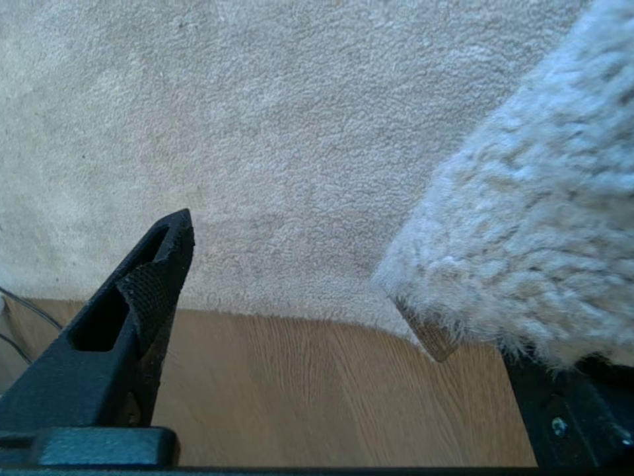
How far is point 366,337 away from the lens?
0.433 meters

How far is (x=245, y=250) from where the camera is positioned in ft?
1.425

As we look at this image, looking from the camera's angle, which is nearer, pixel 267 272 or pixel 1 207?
pixel 267 272

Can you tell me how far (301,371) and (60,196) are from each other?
1.231 feet

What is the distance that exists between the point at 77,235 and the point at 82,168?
0.115m

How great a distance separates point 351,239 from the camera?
1.223 feet

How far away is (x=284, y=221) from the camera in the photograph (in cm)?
39.6

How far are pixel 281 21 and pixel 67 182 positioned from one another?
1.158 feet

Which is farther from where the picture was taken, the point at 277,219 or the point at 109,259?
the point at 109,259

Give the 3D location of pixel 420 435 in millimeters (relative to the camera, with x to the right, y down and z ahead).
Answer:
(112, 216, 468)

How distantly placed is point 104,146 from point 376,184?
0.303 m

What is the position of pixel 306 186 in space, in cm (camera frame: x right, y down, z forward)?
(-1.0, -4.3, 36.8)

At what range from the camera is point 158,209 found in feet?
1.518

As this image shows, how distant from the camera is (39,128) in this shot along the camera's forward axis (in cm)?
47.7

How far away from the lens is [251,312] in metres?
0.480

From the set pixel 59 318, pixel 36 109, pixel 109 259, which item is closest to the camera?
pixel 36 109

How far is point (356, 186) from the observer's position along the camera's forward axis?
0.348m

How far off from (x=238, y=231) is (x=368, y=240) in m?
0.136

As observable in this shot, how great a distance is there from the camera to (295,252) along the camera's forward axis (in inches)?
16.02

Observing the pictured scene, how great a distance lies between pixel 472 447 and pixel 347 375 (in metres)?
0.144

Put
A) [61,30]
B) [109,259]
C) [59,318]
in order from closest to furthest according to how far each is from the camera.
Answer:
[61,30]
[109,259]
[59,318]

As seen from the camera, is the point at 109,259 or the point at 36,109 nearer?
the point at 36,109

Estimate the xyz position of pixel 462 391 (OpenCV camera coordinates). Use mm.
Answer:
(139, 148, 415)
